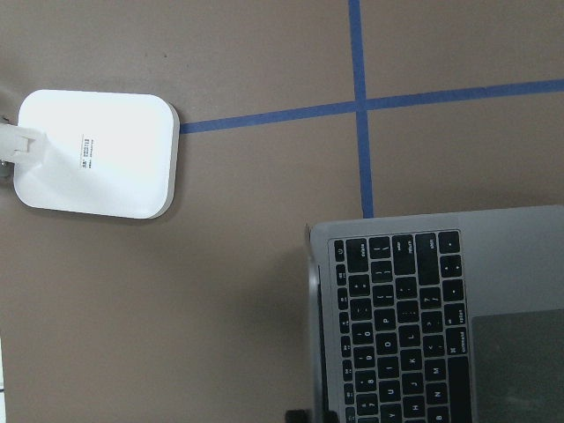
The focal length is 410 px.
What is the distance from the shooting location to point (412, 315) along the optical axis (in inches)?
13.33

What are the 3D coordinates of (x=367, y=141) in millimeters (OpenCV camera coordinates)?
(76, -63, 361)

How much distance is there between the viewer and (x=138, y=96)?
0.395 meters

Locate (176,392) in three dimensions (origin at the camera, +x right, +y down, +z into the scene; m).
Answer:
(-0.101, 0.173, 0.394)

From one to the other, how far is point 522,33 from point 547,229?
163 millimetres

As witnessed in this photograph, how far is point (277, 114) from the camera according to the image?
379mm

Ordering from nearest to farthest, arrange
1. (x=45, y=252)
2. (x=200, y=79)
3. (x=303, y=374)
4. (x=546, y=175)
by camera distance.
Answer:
1. (x=546, y=175)
2. (x=303, y=374)
3. (x=200, y=79)
4. (x=45, y=252)

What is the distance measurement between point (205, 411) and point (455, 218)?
287 millimetres

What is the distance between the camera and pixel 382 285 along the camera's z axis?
345 mm

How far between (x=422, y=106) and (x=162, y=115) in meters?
0.238

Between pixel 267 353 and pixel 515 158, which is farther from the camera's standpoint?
pixel 267 353

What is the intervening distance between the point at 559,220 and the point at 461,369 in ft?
0.466

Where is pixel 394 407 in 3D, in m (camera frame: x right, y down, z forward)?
(0.093, 0.160, 0.337)

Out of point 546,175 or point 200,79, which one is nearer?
point 546,175

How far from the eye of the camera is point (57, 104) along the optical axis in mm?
412

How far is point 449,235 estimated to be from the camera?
1.106 ft

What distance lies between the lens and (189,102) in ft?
1.299

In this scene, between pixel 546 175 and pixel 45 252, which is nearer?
pixel 546 175

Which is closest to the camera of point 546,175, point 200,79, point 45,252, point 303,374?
point 546,175

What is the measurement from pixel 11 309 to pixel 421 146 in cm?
44.6

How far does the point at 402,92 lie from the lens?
1.166 ft

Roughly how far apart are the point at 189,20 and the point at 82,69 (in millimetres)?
125

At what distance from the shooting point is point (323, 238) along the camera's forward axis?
1.187 ft
